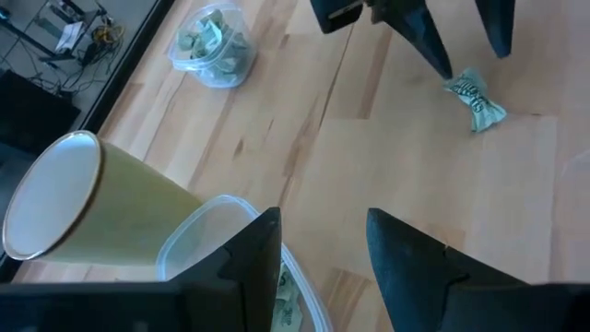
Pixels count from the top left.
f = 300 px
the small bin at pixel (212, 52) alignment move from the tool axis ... 10.1 cm left; 6.4 cm up
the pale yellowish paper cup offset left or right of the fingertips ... 14.1 cm left
